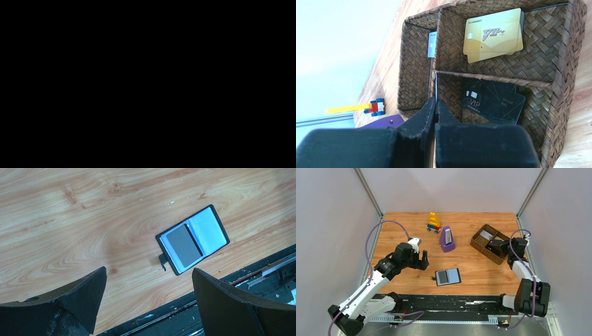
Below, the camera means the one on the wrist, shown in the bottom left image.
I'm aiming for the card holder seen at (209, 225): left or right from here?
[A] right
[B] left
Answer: [A] right
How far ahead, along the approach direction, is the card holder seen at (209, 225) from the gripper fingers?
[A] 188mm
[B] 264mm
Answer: [A] 188mm
